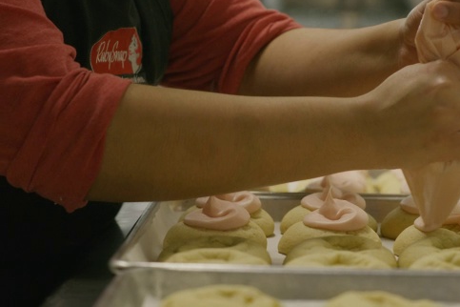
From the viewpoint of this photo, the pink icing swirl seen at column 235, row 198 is 1177 millimeters away.
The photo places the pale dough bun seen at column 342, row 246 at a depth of 1056 millimeters.
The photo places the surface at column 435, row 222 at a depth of 1072 millimeters.
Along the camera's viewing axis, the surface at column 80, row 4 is 1100 millimeters out.
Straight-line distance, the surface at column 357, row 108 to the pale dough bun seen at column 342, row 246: 166 millimeters.
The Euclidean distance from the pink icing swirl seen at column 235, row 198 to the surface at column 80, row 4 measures 256 millimeters.
